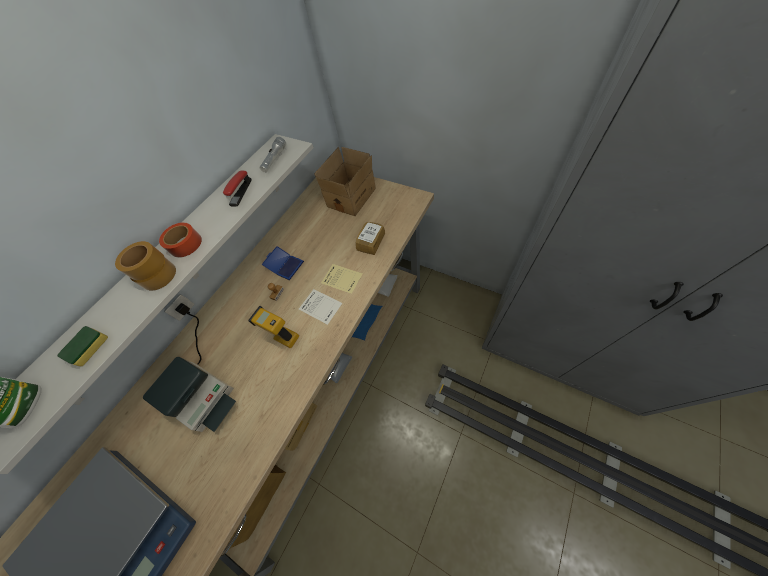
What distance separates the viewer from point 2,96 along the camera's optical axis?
2.087 ft

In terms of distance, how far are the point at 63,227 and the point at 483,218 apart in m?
1.652

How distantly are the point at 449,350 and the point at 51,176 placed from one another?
6.200ft

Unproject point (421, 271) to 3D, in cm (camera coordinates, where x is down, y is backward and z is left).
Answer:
(-12.7, -231.2, -28.9)

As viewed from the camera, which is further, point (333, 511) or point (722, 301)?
point (333, 511)

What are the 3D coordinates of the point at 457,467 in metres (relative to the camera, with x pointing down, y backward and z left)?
(0.984, -1.644, -0.403)

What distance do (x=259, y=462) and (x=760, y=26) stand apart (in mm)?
1444

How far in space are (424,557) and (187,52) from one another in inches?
88.61

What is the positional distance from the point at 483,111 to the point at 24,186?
1.416 m

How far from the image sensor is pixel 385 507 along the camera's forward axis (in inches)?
62.51

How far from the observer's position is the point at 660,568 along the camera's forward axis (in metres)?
1.364

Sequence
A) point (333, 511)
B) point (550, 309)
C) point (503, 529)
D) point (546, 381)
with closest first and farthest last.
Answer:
point (550, 309) < point (503, 529) < point (333, 511) < point (546, 381)

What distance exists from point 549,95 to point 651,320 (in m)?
0.863

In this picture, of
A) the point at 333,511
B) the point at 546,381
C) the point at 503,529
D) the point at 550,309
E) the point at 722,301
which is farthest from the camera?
the point at 546,381

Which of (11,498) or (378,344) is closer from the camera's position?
(11,498)

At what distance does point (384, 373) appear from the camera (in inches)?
76.61

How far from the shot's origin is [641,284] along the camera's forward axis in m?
0.947

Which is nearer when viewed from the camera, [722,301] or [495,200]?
[722,301]

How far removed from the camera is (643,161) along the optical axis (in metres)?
0.676

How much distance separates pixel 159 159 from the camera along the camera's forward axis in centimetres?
93.7

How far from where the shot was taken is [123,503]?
873mm

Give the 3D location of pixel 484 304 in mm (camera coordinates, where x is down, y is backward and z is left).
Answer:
(116, -2116, -709)

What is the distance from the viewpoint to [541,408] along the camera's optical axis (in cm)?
174.6
